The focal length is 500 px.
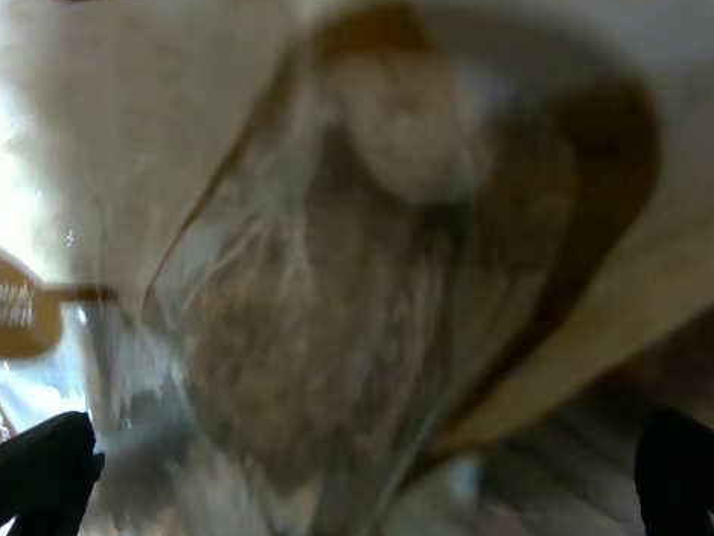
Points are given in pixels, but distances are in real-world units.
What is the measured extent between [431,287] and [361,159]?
0.03 meters

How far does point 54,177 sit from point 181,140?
0.02 m

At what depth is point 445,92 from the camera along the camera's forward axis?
0.238 feet

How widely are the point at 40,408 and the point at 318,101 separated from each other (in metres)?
0.09

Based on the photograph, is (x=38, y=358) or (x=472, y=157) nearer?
(x=472, y=157)

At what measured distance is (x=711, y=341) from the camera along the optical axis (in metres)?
0.09

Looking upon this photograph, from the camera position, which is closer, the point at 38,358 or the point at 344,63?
the point at 344,63

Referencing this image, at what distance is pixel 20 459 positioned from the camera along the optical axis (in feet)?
0.23

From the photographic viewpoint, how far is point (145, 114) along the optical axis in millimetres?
75

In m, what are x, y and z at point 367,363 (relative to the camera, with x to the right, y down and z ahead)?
(0.002, 0.018, 0.091)

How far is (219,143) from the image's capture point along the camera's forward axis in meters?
0.08

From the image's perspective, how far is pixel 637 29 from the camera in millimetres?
69

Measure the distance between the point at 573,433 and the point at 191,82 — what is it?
0.10 meters

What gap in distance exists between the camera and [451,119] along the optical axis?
2.92 inches

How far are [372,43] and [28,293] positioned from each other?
3.02 inches

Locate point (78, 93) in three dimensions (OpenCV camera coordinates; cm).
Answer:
(-4.3, -2.7, 7.4)

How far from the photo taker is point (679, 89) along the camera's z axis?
73 millimetres

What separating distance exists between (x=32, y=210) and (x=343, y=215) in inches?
2.13

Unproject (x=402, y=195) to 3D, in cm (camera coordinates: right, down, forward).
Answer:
(0.7, -1.1, 7.9)

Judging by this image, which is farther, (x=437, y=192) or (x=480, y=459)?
(x=480, y=459)

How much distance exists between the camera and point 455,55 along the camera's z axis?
7.0 centimetres
